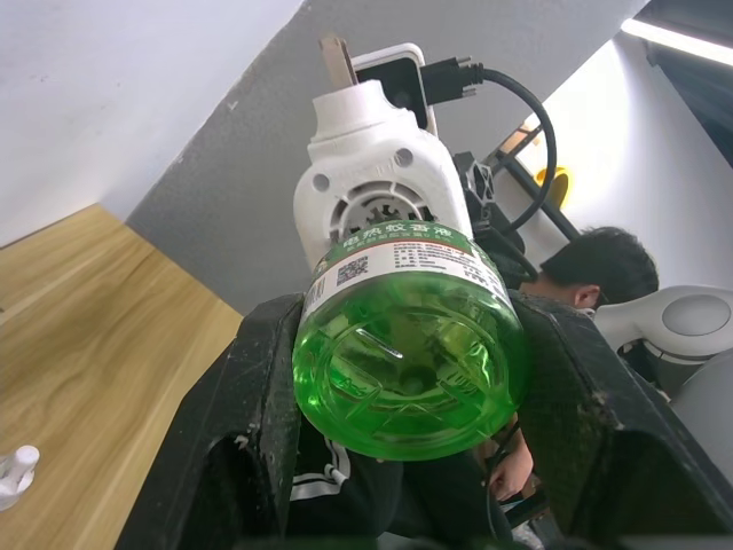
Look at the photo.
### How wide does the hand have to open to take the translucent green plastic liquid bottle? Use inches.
1.6

